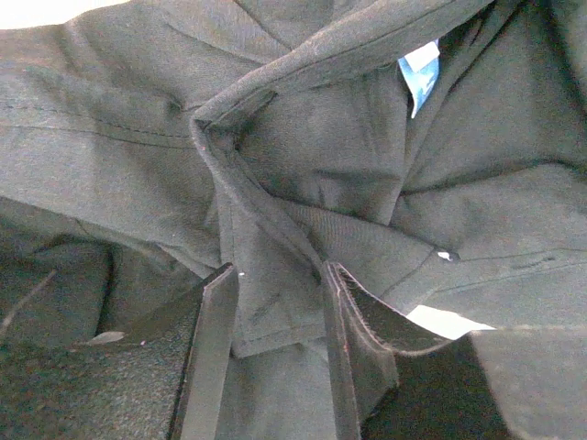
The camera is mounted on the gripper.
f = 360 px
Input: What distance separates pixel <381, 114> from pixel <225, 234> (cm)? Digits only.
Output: 8.5
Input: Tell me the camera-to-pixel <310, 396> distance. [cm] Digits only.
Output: 18.5
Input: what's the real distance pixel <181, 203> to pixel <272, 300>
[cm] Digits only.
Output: 5.7
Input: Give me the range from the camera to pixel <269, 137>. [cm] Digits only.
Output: 16.0
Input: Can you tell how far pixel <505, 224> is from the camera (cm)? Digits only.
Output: 17.3
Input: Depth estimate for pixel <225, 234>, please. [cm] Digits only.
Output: 15.7
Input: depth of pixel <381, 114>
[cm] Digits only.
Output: 15.3
